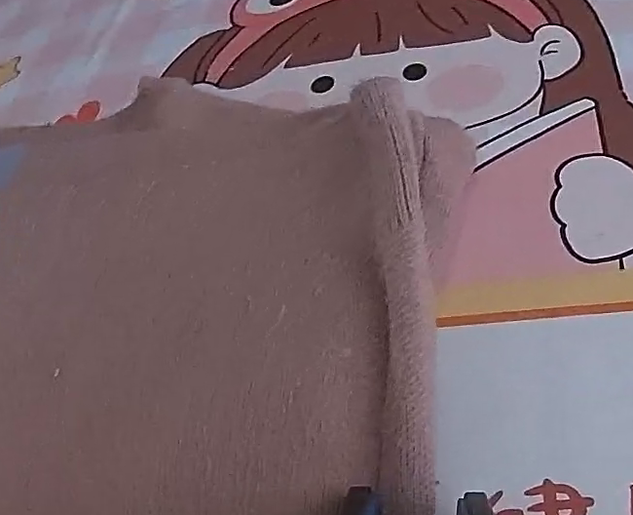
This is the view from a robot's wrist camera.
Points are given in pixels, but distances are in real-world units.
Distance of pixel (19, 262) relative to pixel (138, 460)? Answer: 3.5 in.
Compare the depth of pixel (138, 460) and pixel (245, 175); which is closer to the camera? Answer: Pixel (138, 460).
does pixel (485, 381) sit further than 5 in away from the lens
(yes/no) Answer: Yes.
